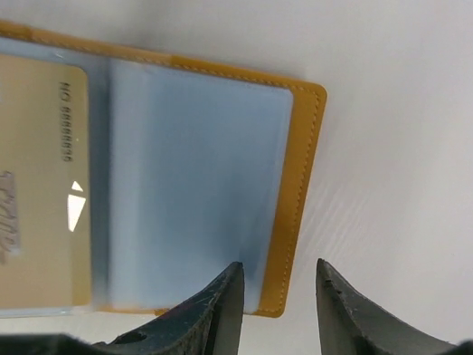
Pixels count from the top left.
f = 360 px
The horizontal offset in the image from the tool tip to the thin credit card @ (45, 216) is eight centimetres left.
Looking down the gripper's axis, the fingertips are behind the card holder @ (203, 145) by three centimetres.
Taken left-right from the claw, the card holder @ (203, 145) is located three centimetres left.
